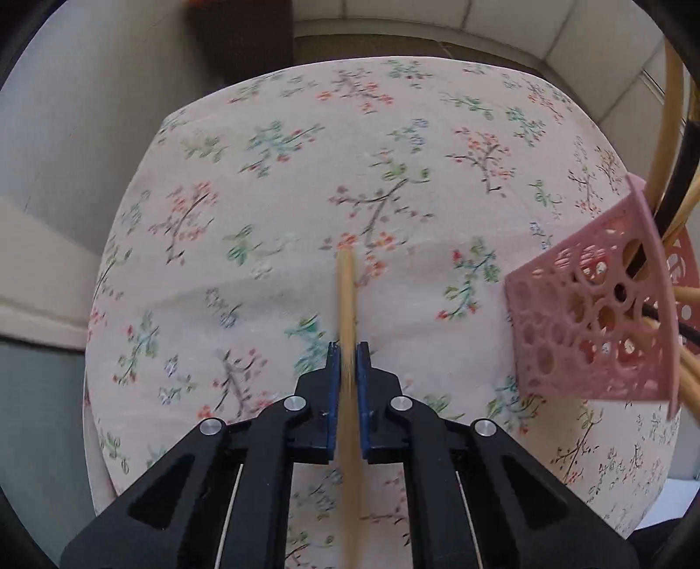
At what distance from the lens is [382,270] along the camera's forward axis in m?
0.134

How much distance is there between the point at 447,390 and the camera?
120 mm

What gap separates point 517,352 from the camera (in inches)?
4.67

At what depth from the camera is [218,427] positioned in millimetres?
65

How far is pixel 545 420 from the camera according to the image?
11.4 cm

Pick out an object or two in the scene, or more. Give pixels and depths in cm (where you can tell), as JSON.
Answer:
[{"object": "flowered cloth", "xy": [263, 175], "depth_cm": 14.5}, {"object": "pink perforated holder", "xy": [582, 324]}, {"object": "pale wooden chopstick", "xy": [346, 280], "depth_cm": 12.7}]

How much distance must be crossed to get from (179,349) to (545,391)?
185 millimetres

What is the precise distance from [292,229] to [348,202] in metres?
0.033

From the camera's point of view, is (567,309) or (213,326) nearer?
(567,309)

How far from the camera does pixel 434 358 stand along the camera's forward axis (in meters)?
0.124

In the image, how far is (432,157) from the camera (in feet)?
0.494

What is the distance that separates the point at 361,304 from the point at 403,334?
0.025 metres

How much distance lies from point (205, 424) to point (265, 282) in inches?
3.12

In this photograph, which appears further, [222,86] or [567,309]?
[222,86]

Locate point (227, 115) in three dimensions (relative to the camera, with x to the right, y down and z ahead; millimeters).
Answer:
(-92, -127, 157)

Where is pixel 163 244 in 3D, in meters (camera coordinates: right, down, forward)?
(-0.115, -0.026, 0.136)

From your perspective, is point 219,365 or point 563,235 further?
point 563,235

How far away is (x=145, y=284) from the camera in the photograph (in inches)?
5.13
